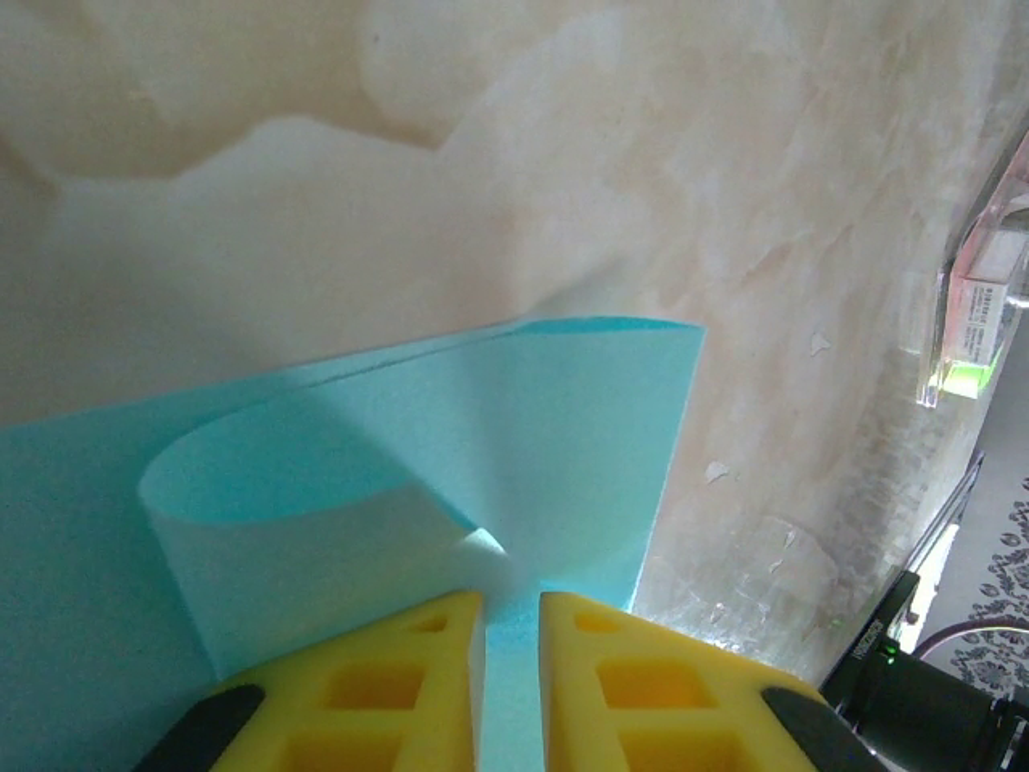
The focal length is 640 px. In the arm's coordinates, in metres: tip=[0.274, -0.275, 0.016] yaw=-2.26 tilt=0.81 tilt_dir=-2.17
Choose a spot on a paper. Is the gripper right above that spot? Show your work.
Paper: at (491, 462)
Going straight down, the gripper lands at: (494, 611)
Error right in the image ≈ -0.001 m
Error up in the image ≈ 0.026 m
Image right, in the arm's axes = (cos(yaw), sin(yaw)) = (cos(-2.26), sin(-2.26)) = (-0.636, -0.772)
Image up, in the arm's axes = (-sin(yaw), cos(yaw)) = (0.772, -0.636)
Move = error right * image right + error up * image up = -0.001 * (-0.636, -0.772) + 0.026 * (0.772, -0.636) = (0.021, -0.016) m
Goal = tip + move = (0.274, -0.275) + (0.021, -0.016) = (0.295, -0.291) m
Distance to move = sqrt(0.021^2 + (-0.016)^2) = 0.026 m
Lined up (within 0.02 m)? 0.026 >= 0.02, so no
